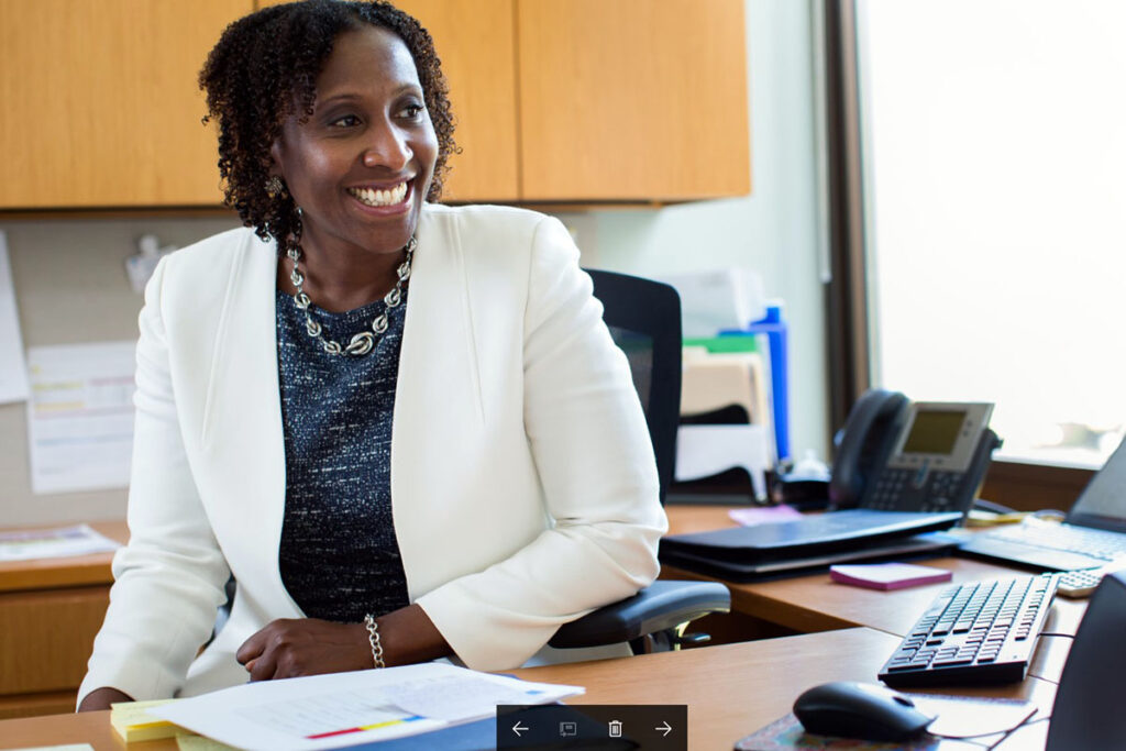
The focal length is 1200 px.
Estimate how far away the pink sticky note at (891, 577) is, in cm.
156.1
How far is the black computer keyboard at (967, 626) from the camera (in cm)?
112.1
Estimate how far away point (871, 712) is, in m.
0.878
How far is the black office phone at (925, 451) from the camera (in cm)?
205.3
